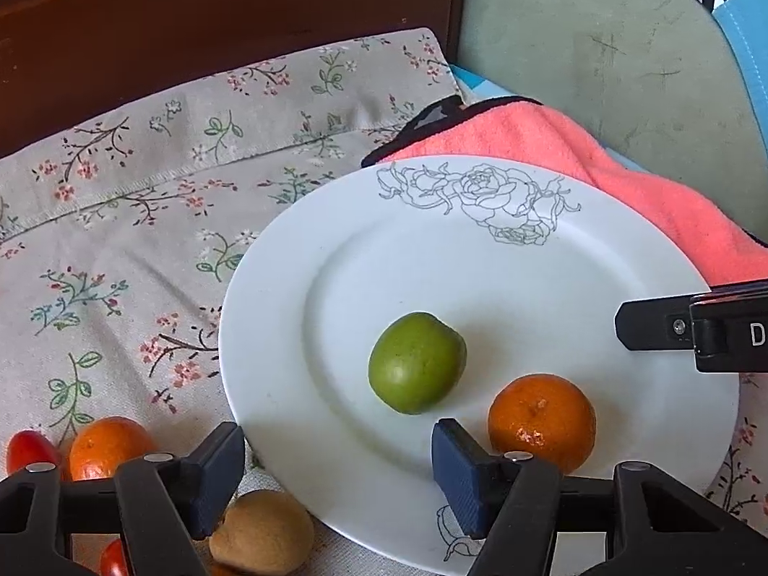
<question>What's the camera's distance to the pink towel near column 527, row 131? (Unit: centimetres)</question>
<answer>27.1cm</answer>
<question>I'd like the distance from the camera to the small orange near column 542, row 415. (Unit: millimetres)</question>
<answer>144mm</answer>
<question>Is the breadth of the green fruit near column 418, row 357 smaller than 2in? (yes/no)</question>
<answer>Yes</answer>
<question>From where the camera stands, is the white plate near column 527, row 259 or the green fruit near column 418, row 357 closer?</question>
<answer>The green fruit</answer>
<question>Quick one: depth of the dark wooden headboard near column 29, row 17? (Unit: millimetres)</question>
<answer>234mm</answer>
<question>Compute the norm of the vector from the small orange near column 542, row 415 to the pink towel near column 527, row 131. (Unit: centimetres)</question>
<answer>18.4cm</answer>
